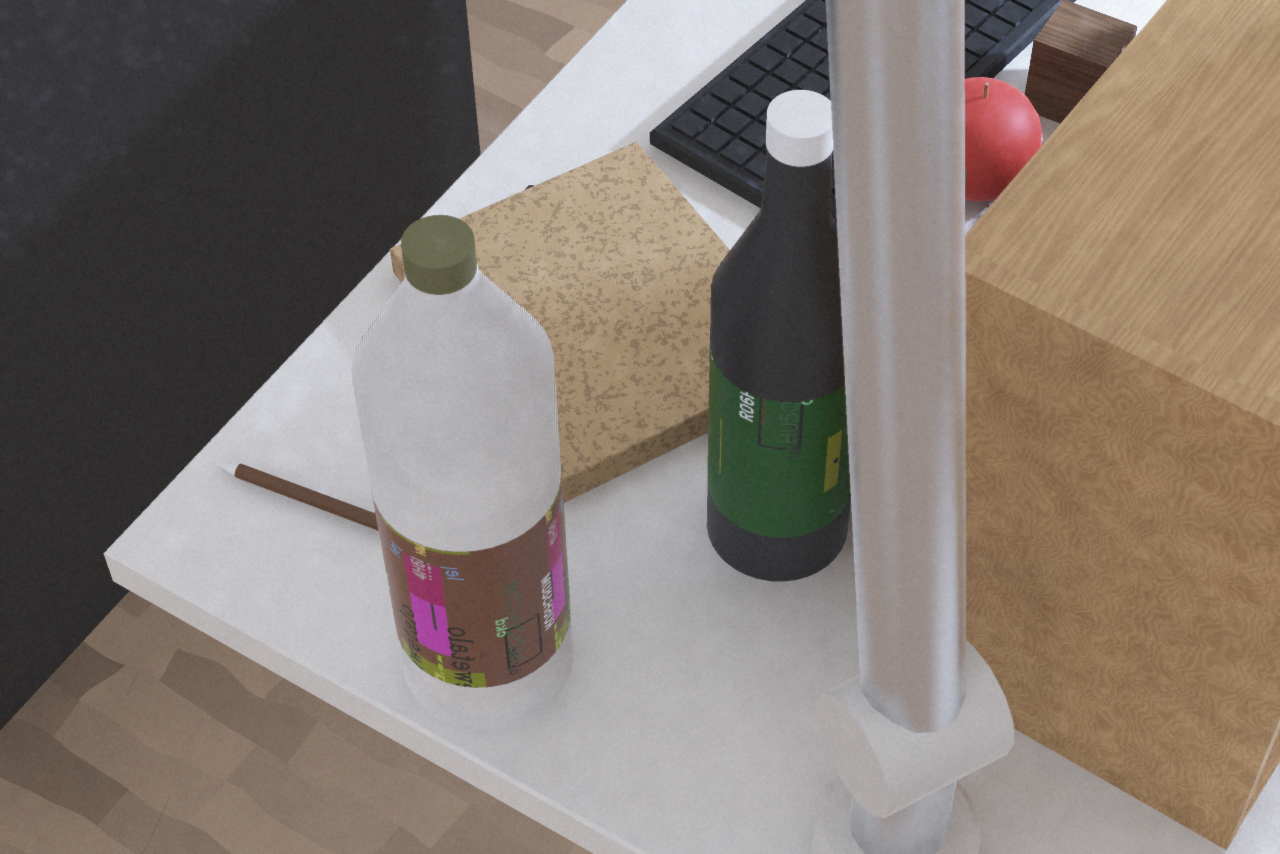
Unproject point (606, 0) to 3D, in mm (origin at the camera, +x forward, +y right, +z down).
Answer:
(2425, -36, -461)

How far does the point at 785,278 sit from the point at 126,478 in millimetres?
992

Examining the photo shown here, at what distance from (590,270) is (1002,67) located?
31.8 centimetres

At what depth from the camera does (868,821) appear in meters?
1.02

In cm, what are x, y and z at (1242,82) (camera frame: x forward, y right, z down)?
(98.1, 26.4, -15.1)

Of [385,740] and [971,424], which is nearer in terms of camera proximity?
[971,424]

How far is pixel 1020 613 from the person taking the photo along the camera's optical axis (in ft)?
3.45

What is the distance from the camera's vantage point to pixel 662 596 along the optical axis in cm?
117.6

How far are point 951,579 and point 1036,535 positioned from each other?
121mm

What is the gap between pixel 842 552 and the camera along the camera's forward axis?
1.19 m

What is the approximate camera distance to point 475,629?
3.464ft

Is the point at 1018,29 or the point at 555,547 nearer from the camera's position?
the point at 555,547

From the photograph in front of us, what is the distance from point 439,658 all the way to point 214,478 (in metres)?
0.22

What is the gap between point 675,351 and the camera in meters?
1.25

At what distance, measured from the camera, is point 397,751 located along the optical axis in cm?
184.9

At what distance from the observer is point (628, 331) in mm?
1263

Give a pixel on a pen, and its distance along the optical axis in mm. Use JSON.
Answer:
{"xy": [301, 494], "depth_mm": 1211}

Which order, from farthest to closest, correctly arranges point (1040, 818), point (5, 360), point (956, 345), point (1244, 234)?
point (5, 360) > point (1040, 818) > point (1244, 234) > point (956, 345)
